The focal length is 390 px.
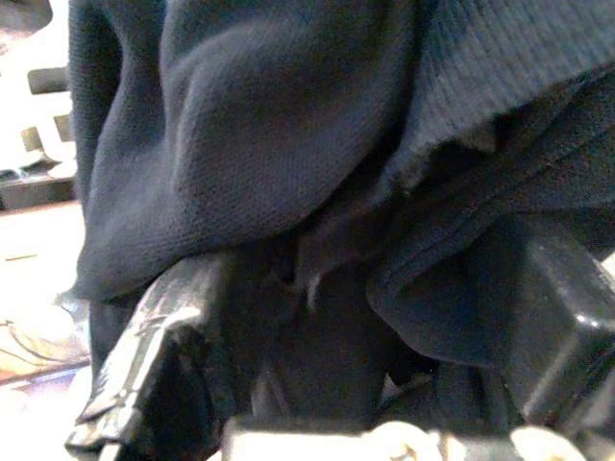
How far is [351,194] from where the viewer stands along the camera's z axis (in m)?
0.070

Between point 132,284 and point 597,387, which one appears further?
point 132,284

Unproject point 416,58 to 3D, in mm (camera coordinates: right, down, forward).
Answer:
(16, -25, 57)

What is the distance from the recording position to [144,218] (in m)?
0.071

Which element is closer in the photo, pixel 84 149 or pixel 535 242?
pixel 535 242

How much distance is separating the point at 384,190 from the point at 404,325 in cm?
4.3

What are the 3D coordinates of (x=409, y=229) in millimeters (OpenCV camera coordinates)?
(21, 1, 80)

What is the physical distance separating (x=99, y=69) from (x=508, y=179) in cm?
9.4

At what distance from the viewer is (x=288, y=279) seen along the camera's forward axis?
0.092 meters

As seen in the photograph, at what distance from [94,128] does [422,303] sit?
0.091 metres

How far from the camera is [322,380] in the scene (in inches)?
5.00

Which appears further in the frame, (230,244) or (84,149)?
(84,149)

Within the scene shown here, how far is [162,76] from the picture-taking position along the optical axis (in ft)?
0.226

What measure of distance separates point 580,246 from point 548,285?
1.2 cm

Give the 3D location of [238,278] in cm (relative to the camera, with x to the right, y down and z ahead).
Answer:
(-1.2, 1.0, 6.7)

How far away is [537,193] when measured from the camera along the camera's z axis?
71mm

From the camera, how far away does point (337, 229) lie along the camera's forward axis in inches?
2.92

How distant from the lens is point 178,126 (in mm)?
65

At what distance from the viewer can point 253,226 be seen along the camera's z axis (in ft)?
0.209

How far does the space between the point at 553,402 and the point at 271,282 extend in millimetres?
56
